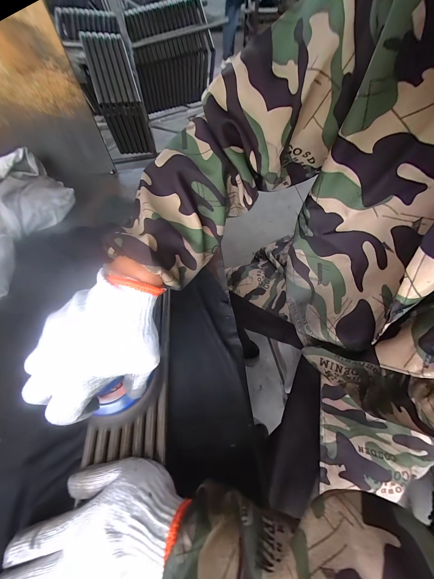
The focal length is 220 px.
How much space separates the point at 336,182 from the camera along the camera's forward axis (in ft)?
0.643

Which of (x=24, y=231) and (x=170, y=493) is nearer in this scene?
(x=170, y=493)

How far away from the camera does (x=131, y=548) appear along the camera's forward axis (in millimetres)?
181

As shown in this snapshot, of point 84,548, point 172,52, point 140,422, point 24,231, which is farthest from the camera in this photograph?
point 172,52

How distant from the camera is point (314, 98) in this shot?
0.593 ft

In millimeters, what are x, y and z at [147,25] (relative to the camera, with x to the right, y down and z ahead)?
(-317, -1201, 992)

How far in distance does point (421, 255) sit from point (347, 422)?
0.974 feet

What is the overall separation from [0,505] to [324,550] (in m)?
0.331

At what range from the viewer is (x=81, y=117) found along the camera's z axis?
1.439 ft

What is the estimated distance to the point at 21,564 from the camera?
7.98 inches

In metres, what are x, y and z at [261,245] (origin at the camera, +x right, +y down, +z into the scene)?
(0.265, -0.260, 1.284)

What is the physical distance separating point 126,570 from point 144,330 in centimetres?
19.1

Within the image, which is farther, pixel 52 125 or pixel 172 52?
pixel 172 52

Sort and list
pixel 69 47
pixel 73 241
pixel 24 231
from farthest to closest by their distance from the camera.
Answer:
pixel 69 47 → pixel 73 241 → pixel 24 231

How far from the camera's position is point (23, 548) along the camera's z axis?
0.206 metres

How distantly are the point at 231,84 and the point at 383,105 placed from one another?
135mm

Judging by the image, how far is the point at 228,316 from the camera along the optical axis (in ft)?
1.122

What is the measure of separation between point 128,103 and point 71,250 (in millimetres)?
978

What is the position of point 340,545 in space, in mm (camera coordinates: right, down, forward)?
(82, 171, 146)

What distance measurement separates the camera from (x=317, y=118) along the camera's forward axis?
0.633ft

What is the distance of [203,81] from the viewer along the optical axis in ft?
5.940

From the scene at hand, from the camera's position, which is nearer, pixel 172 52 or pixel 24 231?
pixel 24 231

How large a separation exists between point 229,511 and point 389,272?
25.6cm
